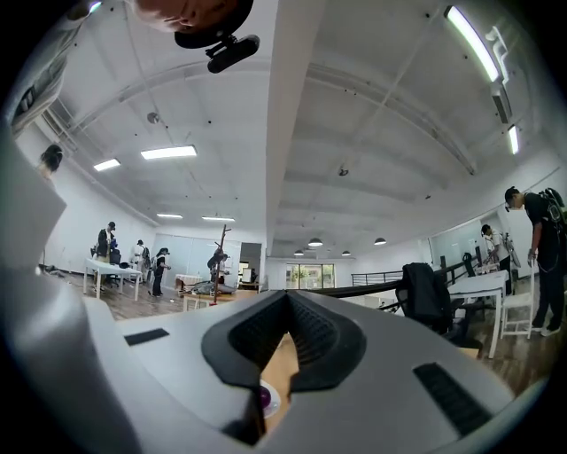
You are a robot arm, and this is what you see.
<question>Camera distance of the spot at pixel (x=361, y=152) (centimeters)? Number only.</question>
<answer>254.2</answer>
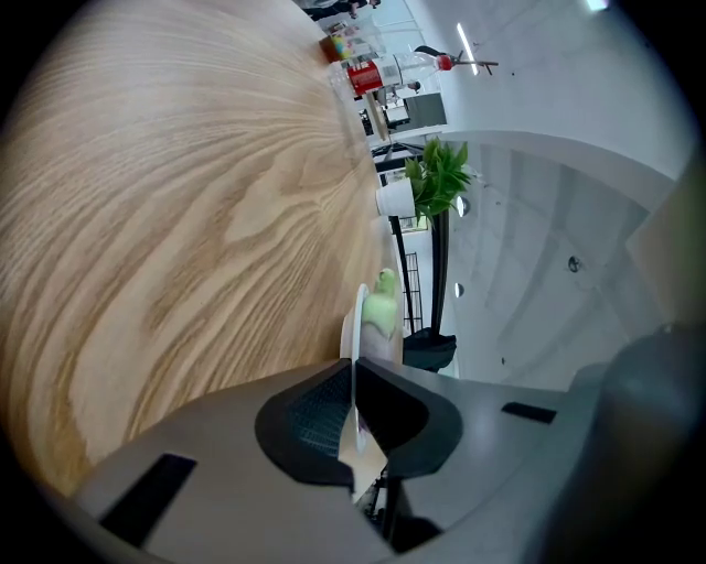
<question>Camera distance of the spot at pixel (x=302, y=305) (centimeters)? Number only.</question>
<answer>11.6</answer>
